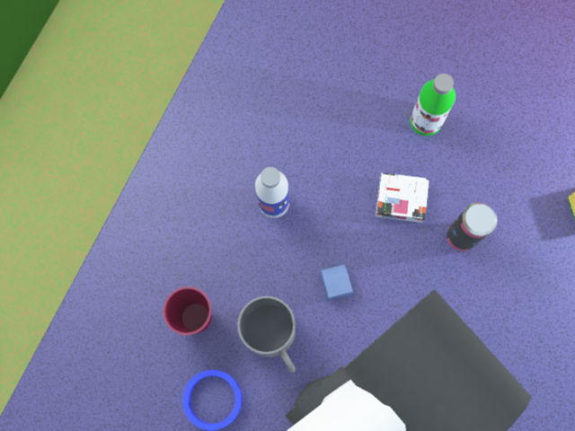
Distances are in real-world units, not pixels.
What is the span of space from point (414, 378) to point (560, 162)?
2.776ft

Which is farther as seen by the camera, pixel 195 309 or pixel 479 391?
pixel 195 309

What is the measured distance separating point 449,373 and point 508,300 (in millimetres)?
714

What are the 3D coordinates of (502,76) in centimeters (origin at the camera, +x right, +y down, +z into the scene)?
(38.9, -25.1, 132.1)

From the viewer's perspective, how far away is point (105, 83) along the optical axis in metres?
2.001

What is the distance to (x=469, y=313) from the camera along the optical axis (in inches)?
48.03

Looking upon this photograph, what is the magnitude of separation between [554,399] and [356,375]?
28.66 inches

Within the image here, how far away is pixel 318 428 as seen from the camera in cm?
59.9

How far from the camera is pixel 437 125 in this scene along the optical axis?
4.094 ft

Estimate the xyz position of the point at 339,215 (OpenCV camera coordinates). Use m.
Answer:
(0.089, -0.001, 1.264)

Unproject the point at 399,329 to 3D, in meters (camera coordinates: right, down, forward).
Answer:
(0.086, 0.088, 0.563)

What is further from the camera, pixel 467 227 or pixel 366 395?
pixel 467 227

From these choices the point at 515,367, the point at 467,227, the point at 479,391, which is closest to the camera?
the point at 479,391

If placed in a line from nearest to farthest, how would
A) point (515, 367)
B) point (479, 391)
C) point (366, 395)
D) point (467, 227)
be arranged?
1. point (479, 391)
2. point (366, 395)
3. point (467, 227)
4. point (515, 367)

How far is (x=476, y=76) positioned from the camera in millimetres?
1322

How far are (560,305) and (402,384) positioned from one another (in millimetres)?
756

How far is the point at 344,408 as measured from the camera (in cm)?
59.4

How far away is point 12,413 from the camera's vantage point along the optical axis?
46.94 inches

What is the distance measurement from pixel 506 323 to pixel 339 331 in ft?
0.912

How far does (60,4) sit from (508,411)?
186.5 cm

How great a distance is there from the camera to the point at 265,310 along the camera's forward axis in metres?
1.222

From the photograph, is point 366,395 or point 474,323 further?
point 474,323

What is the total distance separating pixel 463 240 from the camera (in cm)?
117.3
